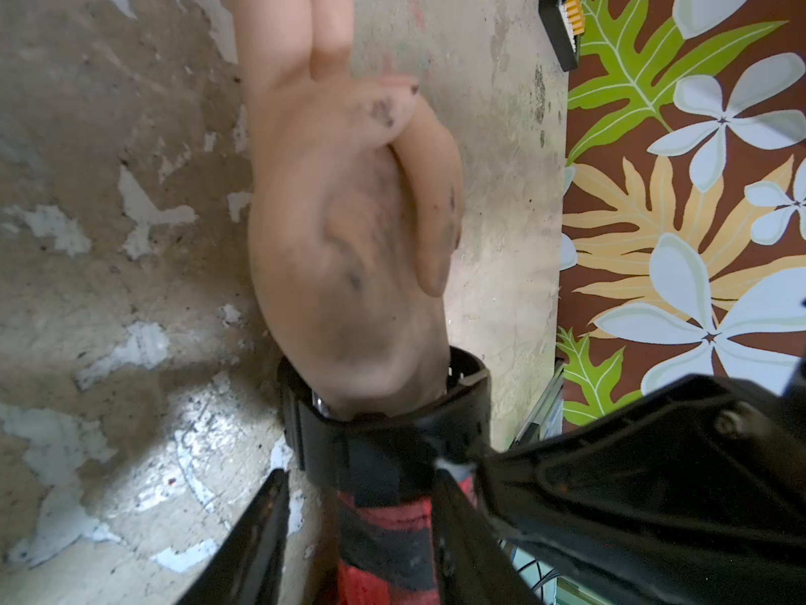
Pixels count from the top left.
* **the black rubbery-strapped watch forward offset from the jaw tips along the tool axis:** 0.3 in.
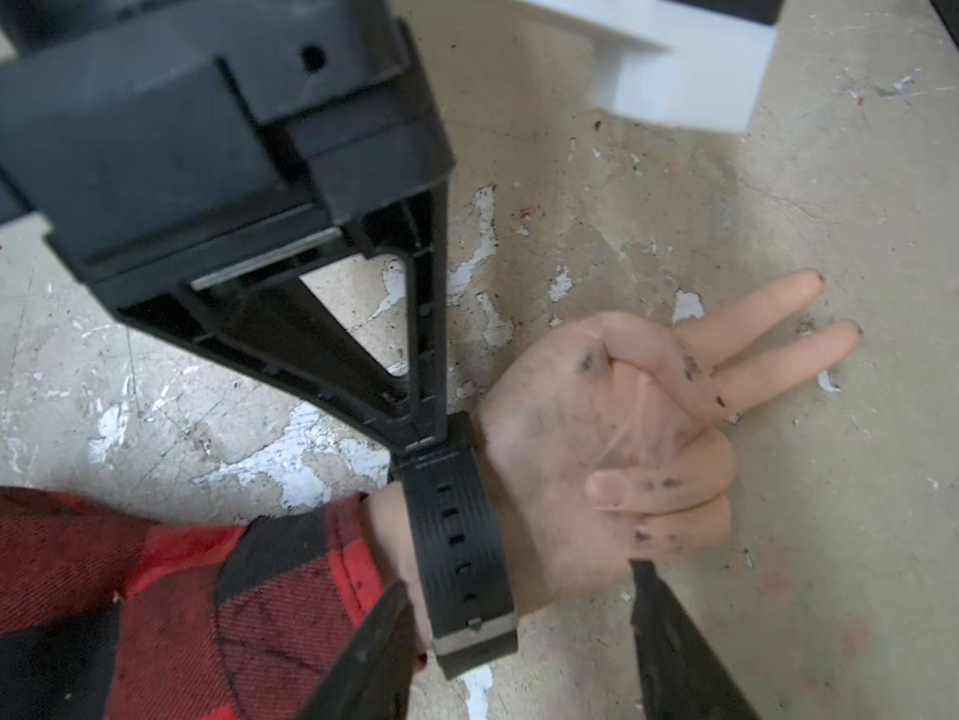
* **the black rubbery-strapped watch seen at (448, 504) forward offset from the jaw tips along the tool axis:** 1.4 in.
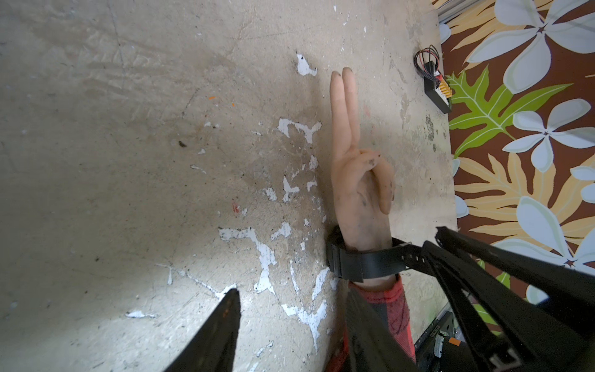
* **the black rubbery-strapped watch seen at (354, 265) forward offset from the jaw tips along the tool axis:** 2.9 in.
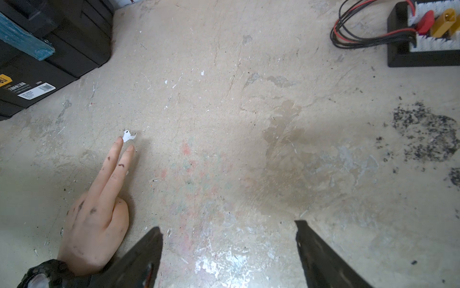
* **the black rubbery-strapped watch forward offset from the jaw tips along the tool axis:** 1.3 in.
